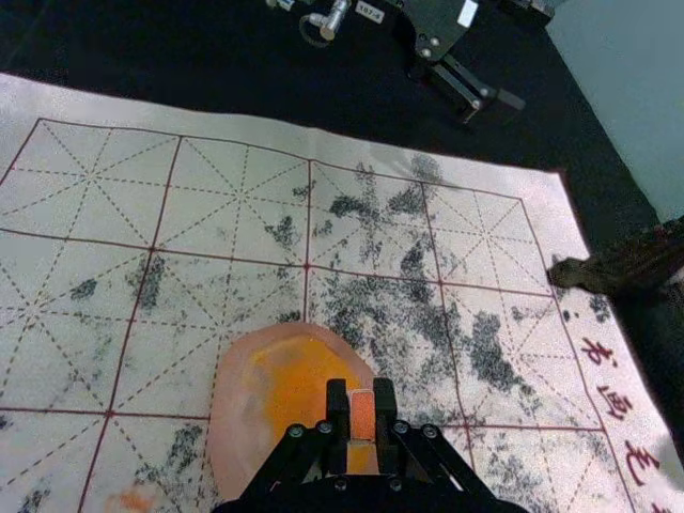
Estimate the distance from the camera to the point at x=72, y=360.
21.9 cm

From this vantage point, how far off is the point at x=413, y=100?
42.2 cm

Would you say the point at x=259, y=19 or the point at x=539, y=221 is farther from the camera?
the point at x=259, y=19

Of the point at x=437, y=130 and the point at x=559, y=281, which is a longer way from the camera?
the point at x=437, y=130

Quick check: how far is the point at x=413, y=100 from the point at x=437, y=130?
4.4 cm

what's the real distance the point at x=559, y=281 to the point at x=259, y=19
38.4 cm

How far does the point at x=410, y=150 lie from the point of view of this shot?
38.0 cm

Please compute the straight-line distance between the point at x=72, y=360 and the point at x=539, y=221.
36.2 cm

